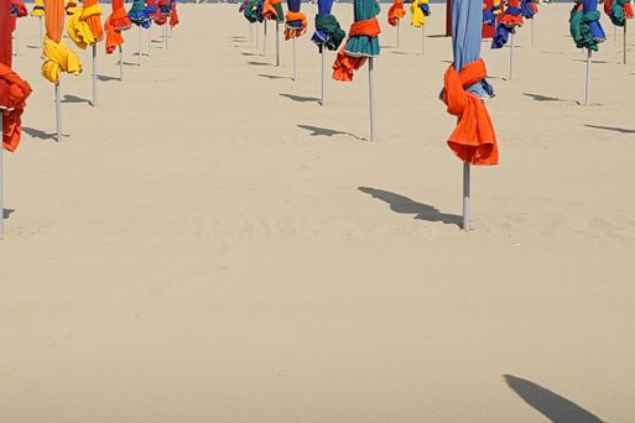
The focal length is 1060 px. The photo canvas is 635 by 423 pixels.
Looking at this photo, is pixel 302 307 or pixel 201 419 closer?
pixel 201 419

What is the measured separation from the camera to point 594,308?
9.00 meters

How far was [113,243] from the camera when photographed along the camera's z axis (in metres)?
10.9

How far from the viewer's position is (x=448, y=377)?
7.61 metres

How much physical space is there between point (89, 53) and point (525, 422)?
29955 mm

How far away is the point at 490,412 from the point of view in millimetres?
7068

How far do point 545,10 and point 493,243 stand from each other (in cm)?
5935

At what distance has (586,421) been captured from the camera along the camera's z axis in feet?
22.9

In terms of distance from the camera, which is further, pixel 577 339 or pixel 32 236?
pixel 32 236

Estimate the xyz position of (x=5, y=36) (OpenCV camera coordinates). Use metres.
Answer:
(-3.12, -1.75, 10.42)

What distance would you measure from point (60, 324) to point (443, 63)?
2534 centimetres

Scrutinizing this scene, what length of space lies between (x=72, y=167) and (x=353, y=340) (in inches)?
307

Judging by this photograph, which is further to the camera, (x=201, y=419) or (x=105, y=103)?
(x=105, y=103)

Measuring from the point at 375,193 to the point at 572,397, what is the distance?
6.36 meters

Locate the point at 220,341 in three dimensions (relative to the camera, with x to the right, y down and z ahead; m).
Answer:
(-0.74, 1.00, 8.16)

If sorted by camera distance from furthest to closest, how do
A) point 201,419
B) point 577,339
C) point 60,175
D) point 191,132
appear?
point 191,132 → point 60,175 → point 577,339 → point 201,419

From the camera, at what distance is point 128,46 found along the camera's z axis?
127 feet

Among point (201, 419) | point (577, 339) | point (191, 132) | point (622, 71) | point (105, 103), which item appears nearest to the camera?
point (201, 419)

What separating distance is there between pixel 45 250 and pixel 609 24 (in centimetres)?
5006

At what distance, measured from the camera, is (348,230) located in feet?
37.9

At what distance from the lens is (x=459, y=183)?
554 inches

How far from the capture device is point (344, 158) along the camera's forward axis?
15.9 metres

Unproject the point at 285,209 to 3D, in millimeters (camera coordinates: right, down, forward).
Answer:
(-379, -24, 12437)
